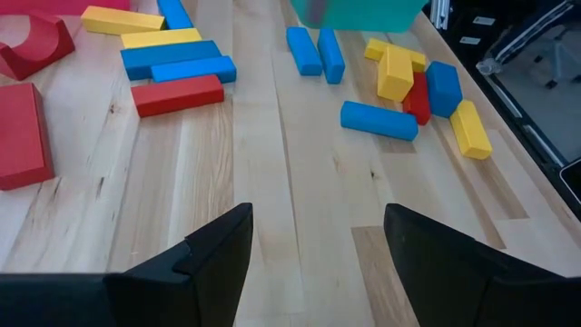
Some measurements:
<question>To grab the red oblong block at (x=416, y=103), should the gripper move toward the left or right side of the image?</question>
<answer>right</answer>
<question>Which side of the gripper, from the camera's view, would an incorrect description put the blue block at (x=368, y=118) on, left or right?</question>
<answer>left</answer>
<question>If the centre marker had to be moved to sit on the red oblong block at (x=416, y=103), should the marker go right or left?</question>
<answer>right</answer>
